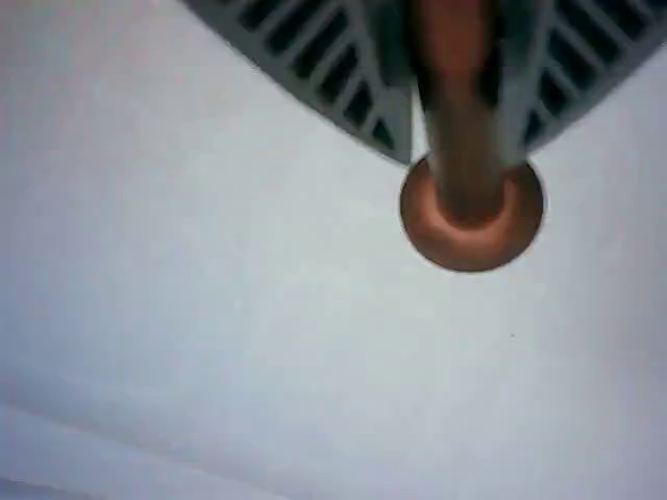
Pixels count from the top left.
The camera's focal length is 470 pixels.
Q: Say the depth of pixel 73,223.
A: 28.5 centimeters
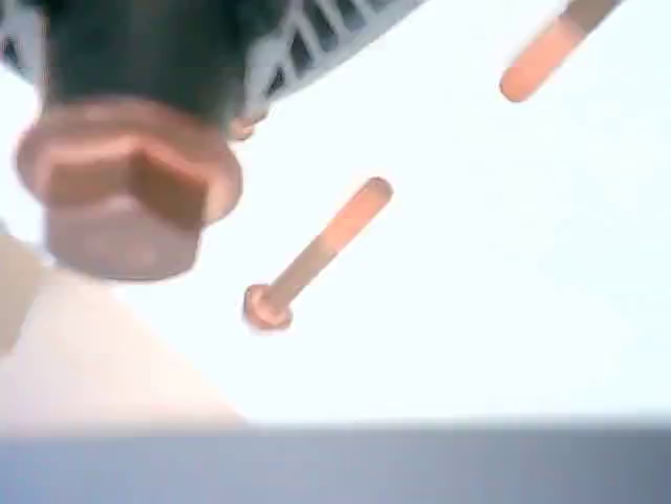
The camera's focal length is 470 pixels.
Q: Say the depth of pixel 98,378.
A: 23.3 centimeters
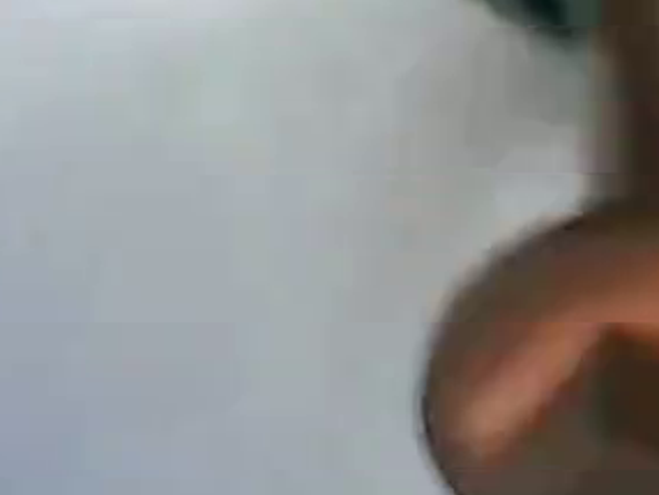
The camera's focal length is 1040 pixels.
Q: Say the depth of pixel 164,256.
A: 15.6 centimeters
